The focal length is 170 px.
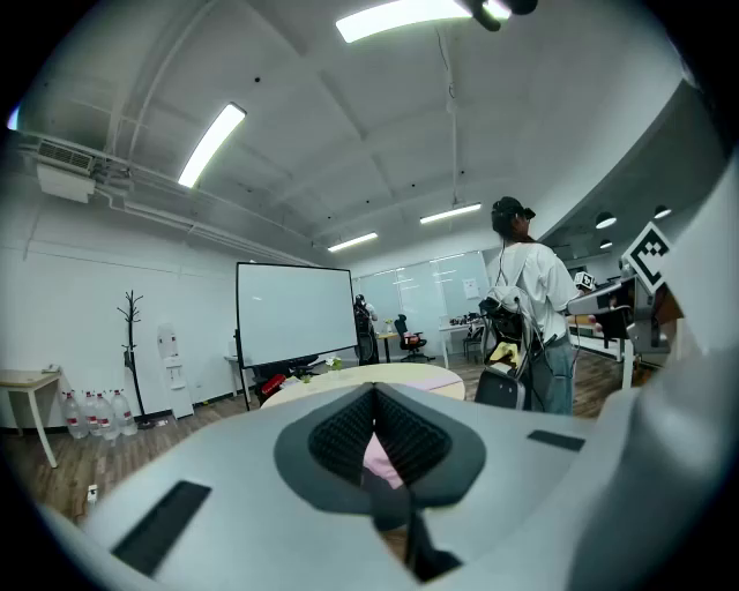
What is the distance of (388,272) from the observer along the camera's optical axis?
4.573 m

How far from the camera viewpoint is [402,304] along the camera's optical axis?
4.372 m

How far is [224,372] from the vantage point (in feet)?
7.732

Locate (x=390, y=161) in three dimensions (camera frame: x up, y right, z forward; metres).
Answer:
(2.437, 0.385, 2.607)

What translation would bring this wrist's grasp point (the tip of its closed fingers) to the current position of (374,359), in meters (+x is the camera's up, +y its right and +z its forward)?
(-1.032, 0.089, 2.856)

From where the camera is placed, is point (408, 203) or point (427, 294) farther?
point (427, 294)

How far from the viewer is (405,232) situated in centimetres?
443.5

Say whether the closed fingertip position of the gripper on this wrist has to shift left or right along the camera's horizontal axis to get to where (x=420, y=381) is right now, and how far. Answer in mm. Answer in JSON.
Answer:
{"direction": "right", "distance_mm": 255}

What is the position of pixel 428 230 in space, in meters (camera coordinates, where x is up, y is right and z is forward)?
(1.757, 1.544, 4.199)

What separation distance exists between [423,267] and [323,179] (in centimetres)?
298.3

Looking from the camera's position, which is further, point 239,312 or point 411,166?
point 411,166

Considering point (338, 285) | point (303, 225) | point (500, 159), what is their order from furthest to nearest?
point (303, 225)
point (500, 159)
point (338, 285)

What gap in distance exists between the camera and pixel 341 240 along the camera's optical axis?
4.829m

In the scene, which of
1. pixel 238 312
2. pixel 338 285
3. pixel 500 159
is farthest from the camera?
pixel 500 159

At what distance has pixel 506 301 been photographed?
655 millimetres

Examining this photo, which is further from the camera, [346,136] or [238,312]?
[346,136]

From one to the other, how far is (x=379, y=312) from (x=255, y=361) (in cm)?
356.5

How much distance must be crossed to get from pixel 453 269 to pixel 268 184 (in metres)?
4.354

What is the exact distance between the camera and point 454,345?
12.405 ft

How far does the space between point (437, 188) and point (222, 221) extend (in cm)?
432.3

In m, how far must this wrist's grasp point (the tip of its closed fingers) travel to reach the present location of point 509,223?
1.000

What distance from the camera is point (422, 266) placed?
167.06 inches

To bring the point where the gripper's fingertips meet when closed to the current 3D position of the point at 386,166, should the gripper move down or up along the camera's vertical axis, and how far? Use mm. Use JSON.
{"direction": "up", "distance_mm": 2460}

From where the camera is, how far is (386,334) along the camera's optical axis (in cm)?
366.4

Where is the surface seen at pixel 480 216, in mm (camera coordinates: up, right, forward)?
(2054, 2800, 3693)

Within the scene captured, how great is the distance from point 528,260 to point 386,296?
395.4cm

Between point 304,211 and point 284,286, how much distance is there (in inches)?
116.56
